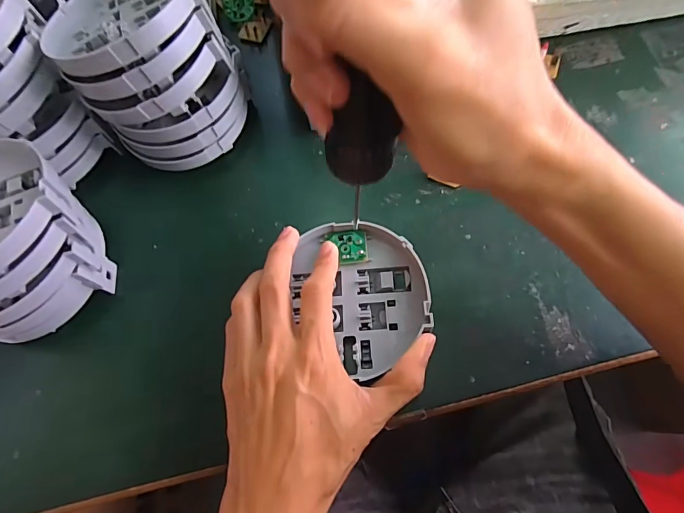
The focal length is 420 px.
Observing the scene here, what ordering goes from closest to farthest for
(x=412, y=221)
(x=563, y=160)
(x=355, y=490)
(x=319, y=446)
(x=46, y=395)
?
(x=563, y=160)
(x=319, y=446)
(x=412, y=221)
(x=46, y=395)
(x=355, y=490)

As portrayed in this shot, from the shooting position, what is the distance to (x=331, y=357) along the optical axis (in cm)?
24.3

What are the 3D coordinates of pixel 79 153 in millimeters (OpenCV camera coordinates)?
(-199, -79, 322)

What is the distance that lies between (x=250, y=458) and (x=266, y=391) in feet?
0.117

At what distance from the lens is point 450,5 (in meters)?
0.115

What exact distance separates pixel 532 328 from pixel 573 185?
0.159 meters

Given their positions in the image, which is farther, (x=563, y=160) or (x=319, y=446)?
(x=319, y=446)

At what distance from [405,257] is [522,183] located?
0.144 metres

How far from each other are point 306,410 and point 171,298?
0.264 meters

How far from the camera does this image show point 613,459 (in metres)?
0.437

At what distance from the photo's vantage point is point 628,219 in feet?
0.521

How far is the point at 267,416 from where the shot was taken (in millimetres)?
233

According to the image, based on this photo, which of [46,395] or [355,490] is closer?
[46,395]

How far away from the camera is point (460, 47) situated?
0.115 meters

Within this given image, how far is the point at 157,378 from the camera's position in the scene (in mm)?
451

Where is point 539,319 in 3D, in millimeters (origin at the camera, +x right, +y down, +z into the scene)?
(133, 42, 284)

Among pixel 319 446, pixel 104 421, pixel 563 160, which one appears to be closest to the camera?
pixel 563 160

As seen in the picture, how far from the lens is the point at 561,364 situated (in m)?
0.275

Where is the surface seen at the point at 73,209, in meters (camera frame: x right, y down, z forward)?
(-0.167, -0.030, 0.265)

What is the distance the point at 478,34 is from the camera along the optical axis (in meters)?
0.118

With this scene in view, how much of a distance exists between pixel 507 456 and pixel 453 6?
457 mm

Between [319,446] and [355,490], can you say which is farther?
[355,490]

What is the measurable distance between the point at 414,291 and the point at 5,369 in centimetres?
33.5
